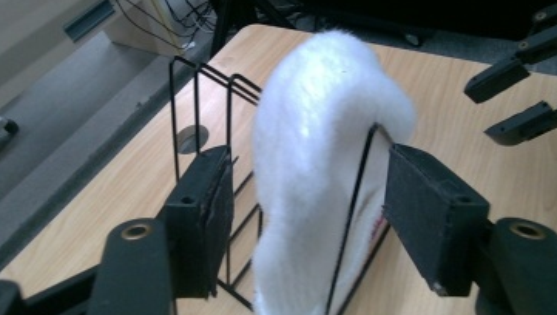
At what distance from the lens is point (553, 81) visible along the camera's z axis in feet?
1.222

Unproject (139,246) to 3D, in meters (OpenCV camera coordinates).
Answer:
(-0.026, 0.016, 0.062)

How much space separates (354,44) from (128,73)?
165.8cm

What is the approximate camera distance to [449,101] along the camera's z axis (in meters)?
0.386

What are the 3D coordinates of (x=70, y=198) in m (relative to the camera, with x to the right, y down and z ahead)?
(-0.759, 0.149, 1.210)

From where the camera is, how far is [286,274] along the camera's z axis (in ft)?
0.598

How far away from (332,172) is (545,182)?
269mm

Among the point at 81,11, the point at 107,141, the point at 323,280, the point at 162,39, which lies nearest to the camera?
the point at 323,280

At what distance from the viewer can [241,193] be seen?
369 mm

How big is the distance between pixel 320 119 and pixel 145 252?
96 mm

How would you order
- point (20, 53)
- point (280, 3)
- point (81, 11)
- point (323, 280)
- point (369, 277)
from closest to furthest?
point (323, 280)
point (369, 277)
point (20, 53)
point (81, 11)
point (280, 3)

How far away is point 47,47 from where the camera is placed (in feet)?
3.732

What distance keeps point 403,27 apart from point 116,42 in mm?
1473

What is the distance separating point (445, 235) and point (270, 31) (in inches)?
20.81

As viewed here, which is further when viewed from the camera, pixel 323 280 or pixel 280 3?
pixel 280 3

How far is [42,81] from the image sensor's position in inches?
68.05

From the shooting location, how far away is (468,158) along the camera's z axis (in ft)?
1.112

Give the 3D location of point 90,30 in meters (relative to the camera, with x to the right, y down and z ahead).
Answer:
(-0.707, -0.479, 1.236)

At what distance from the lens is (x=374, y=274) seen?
0.293 m

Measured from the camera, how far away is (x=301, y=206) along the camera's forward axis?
156 mm

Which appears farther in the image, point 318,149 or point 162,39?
point 162,39

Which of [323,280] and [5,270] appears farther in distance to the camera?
[5,270]

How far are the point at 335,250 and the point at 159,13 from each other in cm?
153.6
